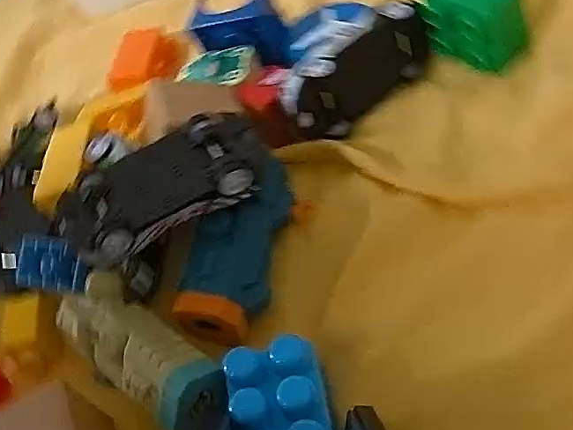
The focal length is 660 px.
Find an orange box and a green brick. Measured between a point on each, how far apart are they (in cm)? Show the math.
Orange box: pixel (147, 54), depth ≈ 26.1 cm
Green brick: pixel (475, 10), depth ≈ 18.9 cm
Gap across the image ≈ 11.8 cm
Depth gap = 26.1 - 18.9 = 7.2 cm
Total distance = sqrt(gap across the image^2 + depth gap^2) = sqrt(11.8^2 + 7.2^2) = 13.8 cm
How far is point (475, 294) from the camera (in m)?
0.163
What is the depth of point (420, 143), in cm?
19.6
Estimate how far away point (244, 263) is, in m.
0.181
